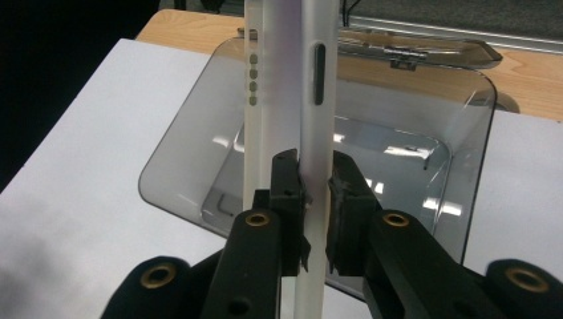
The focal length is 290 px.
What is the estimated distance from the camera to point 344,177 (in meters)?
0.088

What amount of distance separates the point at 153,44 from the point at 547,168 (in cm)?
52.0

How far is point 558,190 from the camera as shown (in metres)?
0.241

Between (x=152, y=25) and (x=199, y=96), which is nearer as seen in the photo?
(x=199, y=96)

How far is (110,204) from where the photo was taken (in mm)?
352

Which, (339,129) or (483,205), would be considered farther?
(339,129)

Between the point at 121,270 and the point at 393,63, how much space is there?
337mm

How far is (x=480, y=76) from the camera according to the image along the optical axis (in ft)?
0.644

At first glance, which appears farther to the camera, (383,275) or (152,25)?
(152,25)

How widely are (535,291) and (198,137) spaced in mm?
265

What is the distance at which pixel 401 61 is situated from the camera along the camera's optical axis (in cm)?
22.0

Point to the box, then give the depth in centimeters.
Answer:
(425, 120), 29.5 centimeters

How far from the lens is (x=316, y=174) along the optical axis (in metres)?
0.089

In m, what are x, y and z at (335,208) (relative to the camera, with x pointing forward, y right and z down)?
(0.082, 0.015, 0.014)

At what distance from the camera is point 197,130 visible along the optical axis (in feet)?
0.908

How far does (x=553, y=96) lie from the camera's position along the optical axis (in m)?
0.294

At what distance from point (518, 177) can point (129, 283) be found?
310 millimetres

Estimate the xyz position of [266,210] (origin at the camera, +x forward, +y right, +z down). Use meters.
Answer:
(0.077, -0.004, 0.014)
